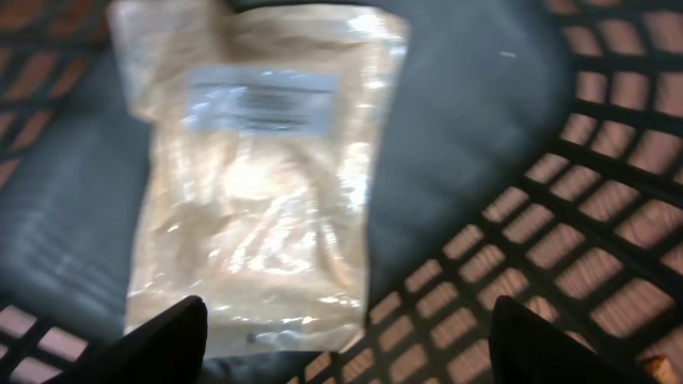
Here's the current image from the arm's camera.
**Find the distance between the point at (615, 139) and the point at (137, 241). In millimetres, please.**
about 285 mm

**Depth to the point at (340, 269), please. In millimetres, please.**
about 236 mm

**i need the depth for the point at (137, 241)
In millimetres, please.**
about 210 mm

**closer one? the point at (56, 278) / the point at (625, 285)**
the point at (625, 285)

**Find the depth of the point at (615, 139). In millimetres, please.**
about 191 mm

**Under 600 mm from the camera, the point at (424, 128)? Yes or no?**
yes

